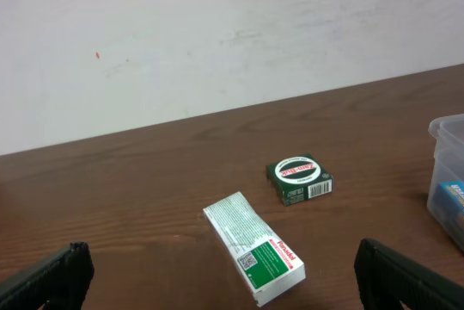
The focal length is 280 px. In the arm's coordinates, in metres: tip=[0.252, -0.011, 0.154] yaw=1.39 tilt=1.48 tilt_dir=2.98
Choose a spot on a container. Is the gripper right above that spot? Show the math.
Container: pixel (458, 205)
Going straight down, the gripper lands: below the image
Gap right in the image ~ 0.198 m
Gap up in the image ~ 0.125 m
Image right, in the arm's axes = (cos(yaw), sin(yaw)) = (cos(1.39), sin(1.39)) = (0.180, 0.984)
Image up, in the arm's axes = (-sin(yaw), cos(yaw)) = (-0.984, 0.180)
Move = gap right * image right + gap up * image up = 0.198 * (0.180, 0.984) + 0.125 * (-0.984, 0.180) = (-0.087, 0.217) m
New position = tip + move = (0.252, -0.011) + (-0.087, 0.217) = (0.165, 0.206) m
Length of the move = sqrt((-0.087)**2 + 0.217**2) = 0.234 m
Lined up (within 0.02 m)? 0.234 >= 0.02, so no
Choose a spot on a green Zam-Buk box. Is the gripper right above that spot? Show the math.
Green Zam-Buk box: pixel (302, 180)
Going straight down, the gripper lands: below the image
Gap right in the image ~ 0.081 m
Gap up in the image ~ 0.208 m
Image right, in the arm's axes = (cos(yaw), sin(yaw)) = (cos(1.39), sin(1.39)) = (0.180, 0.984)
Image up, in the arm's axes = (-sin(yaw), cos(yaw)) = (-0.984, 0.180)
Move = gap right * image right + gap up * image up = 0.081 * (0.180, 0.984) + 0.208 * (-0.984, 0.180) = (-0.190, 0.117) m
New position = tip + move = (0.252, -0.011) + (-0.190, 0.117) = (0.062, 0.106) m
Length of the move = sqrt((-0.190)**2 + 0.117**2) = 0.223 m
Lined up (within 0.02 m)? 0.223 >= 0.02, so no
